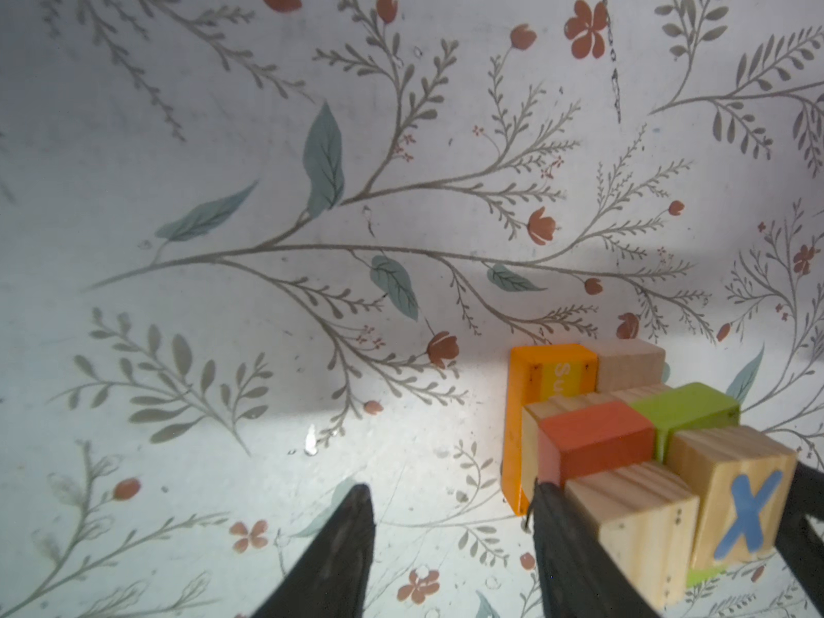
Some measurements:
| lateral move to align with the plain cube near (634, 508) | 4.3 centimeters to the right |
